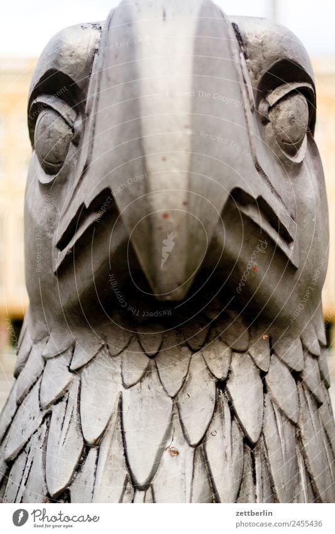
The width across the carved feather at pixel column 146, row 426 works out to 7 cm.
The image puts the carved feather at pixel column 146, row 426 at a depth of 132 cm.
Tip to tip, the carved feather at pixel column 146, row 426 measures about 18 cm.
